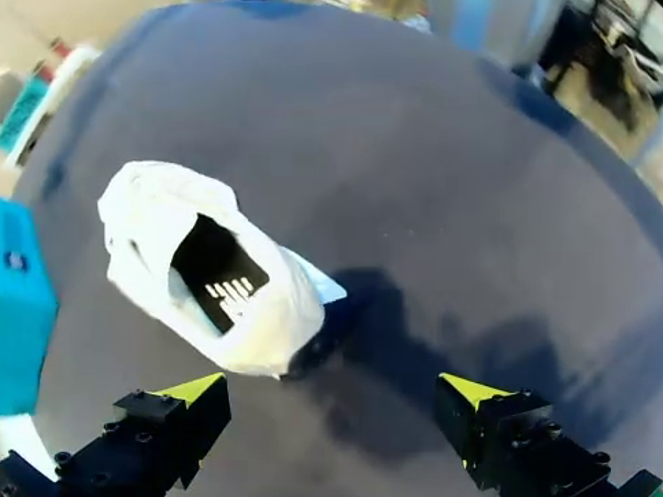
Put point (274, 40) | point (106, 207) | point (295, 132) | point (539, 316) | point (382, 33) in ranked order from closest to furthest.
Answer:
point (106, 207), point (539, 316), point (295, 132), point (382, 33), point (274, 40)

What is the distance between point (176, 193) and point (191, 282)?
72 millimetres

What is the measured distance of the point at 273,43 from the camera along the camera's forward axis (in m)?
0.342

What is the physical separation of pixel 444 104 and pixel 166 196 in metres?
0.281

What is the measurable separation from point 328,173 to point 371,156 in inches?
1.76

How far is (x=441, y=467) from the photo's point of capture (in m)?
0.183

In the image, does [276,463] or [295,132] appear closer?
[276,463]

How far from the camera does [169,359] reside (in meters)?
0.246

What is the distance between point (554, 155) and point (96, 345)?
594 millimetres

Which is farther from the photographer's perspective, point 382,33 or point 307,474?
point 382,33

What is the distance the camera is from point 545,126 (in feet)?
0.814

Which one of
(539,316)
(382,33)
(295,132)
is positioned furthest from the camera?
(382,33)

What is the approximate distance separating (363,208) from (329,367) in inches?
5.49

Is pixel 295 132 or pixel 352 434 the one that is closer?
pixel 352 434

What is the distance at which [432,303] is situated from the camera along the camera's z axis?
0.224 metres

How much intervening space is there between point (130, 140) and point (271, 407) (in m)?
0.418

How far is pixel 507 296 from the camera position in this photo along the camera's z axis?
0.214 meters

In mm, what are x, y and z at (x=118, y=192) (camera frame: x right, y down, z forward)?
(-162, -46, 175)

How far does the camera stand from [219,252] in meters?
0.214

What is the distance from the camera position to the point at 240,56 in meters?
0.345

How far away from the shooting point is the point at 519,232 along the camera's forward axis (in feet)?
0.741

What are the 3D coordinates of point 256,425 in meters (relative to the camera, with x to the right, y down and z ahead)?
(-0.068, 0.157, 0.218)

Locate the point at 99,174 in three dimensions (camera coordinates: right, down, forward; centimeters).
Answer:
(-36.9, -12.6, 34.2)
